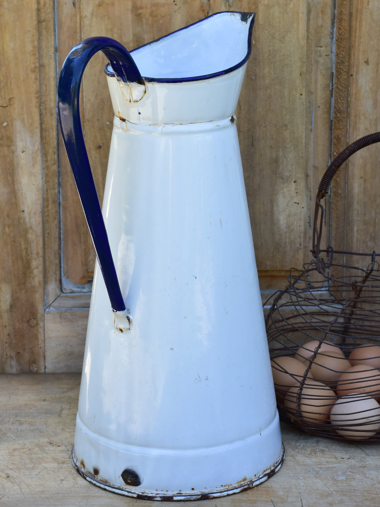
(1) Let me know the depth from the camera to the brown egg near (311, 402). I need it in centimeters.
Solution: 77.5cm.
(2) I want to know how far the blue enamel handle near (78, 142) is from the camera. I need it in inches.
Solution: 24.3in.
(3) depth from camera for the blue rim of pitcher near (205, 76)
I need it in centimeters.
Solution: 66.0cm.
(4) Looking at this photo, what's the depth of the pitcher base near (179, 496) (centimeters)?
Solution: 69.6cm.
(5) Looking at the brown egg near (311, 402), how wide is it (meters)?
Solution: 0.042m.
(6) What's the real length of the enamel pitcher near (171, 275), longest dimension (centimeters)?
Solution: 40.4cm.
